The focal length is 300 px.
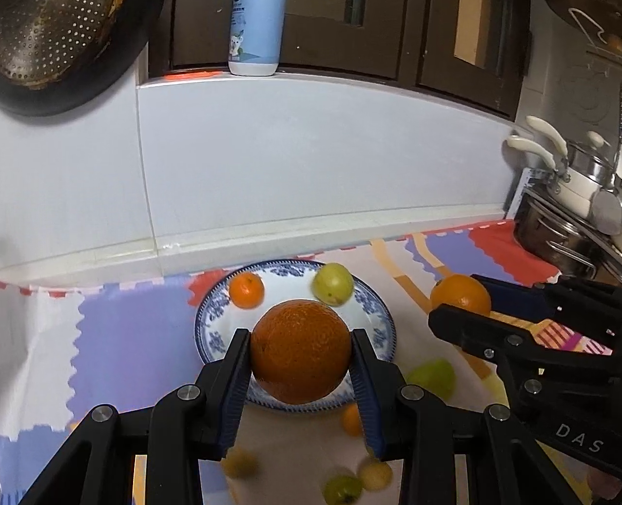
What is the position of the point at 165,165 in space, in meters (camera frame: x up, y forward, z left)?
(0.098, 0.296, 0.161)

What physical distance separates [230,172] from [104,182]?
0.151m

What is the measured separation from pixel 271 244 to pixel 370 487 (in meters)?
0.310

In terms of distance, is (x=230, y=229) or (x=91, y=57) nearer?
(x=91, y=57)

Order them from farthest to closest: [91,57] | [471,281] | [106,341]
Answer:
[106,341]
[91,57]
[471,281]

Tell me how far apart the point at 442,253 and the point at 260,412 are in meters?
0.394

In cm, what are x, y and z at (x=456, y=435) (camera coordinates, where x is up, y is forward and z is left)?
(-4.9, 6.3, -4.0)

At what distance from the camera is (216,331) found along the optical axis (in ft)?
0.966

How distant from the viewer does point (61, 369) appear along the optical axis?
0.221 metres

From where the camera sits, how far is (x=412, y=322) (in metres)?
0.349

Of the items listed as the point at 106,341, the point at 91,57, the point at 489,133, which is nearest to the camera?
the point at 91,57

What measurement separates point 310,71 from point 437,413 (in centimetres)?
40.9

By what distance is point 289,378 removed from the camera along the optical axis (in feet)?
0.307

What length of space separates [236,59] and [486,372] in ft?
1.500

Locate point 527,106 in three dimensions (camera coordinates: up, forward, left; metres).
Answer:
(0.353, 0.518, -0.525)

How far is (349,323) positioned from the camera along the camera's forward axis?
0.336 metres

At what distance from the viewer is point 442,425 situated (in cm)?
6.2

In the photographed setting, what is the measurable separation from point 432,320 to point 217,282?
0.906 feet

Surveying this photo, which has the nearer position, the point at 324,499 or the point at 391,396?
the point at 391,396

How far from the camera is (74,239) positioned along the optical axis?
0.286 m

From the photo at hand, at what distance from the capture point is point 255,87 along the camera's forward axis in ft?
0.943

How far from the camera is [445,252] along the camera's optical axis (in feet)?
1.599

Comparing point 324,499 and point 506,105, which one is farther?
point 506,105
